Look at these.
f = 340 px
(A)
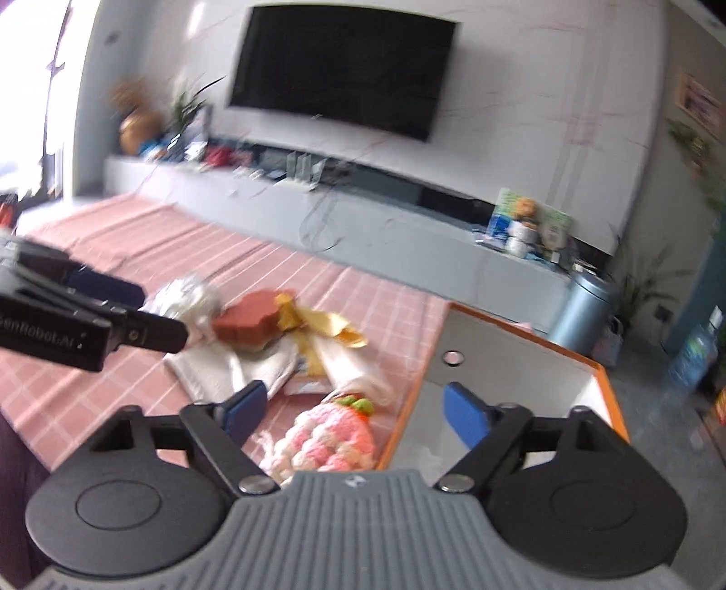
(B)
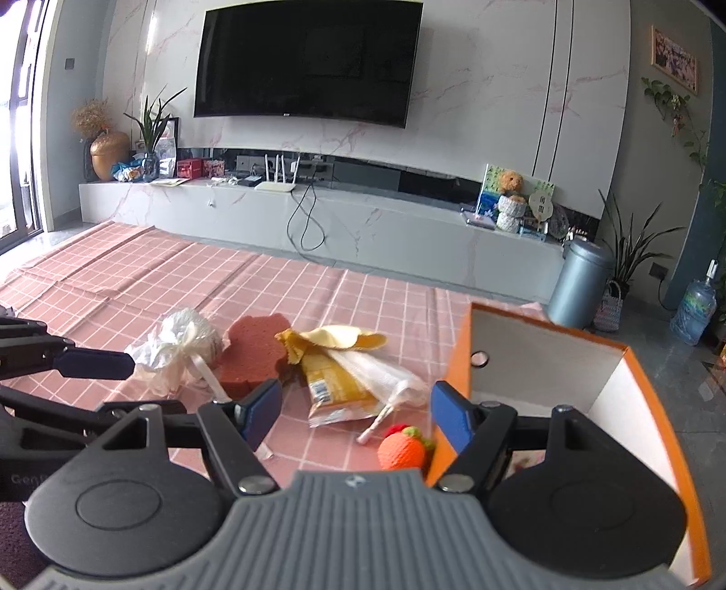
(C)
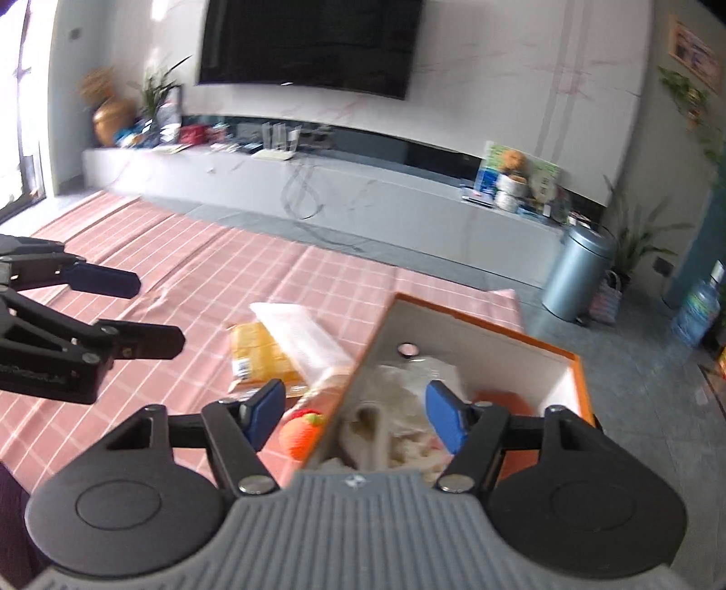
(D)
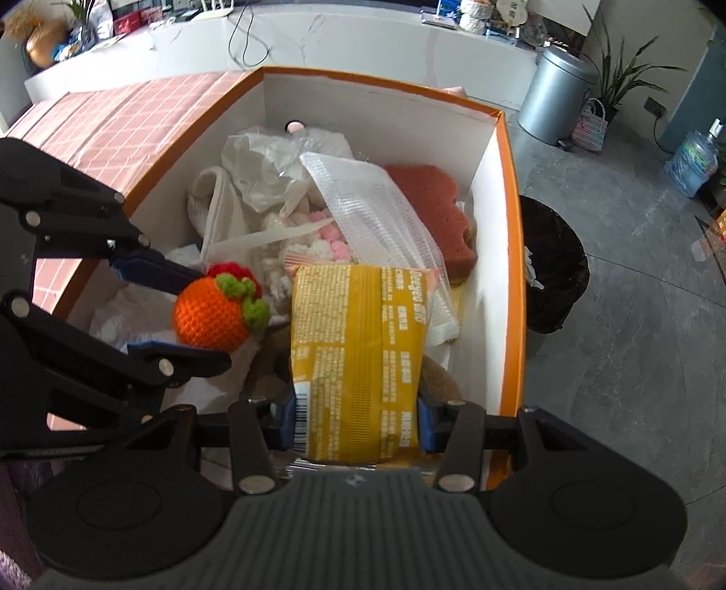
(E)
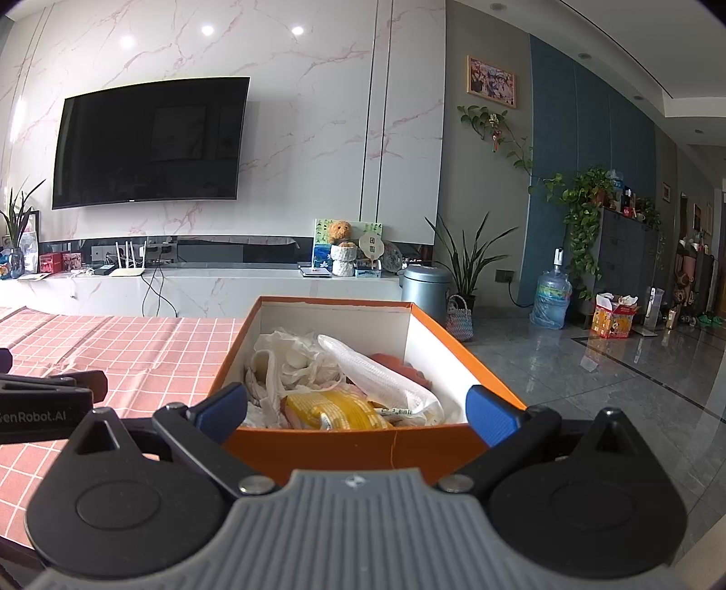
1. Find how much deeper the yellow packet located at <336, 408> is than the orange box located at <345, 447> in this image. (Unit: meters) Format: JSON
{"answer_m": 0.07}
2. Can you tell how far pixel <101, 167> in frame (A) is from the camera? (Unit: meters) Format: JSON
{"answer_m": 2.00}
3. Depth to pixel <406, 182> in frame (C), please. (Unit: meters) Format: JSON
{"answer_m": 1.54}
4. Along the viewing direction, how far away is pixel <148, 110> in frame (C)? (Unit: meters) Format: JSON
{"answer_m": 1.62}
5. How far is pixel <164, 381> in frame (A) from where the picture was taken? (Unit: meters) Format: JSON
{"answer_m": 0.32}
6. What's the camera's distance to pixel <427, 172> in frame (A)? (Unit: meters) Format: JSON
{"answer_m": 1.68}
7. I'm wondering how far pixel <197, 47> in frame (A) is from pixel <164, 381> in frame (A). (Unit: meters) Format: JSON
{"answer_m": 2.47}
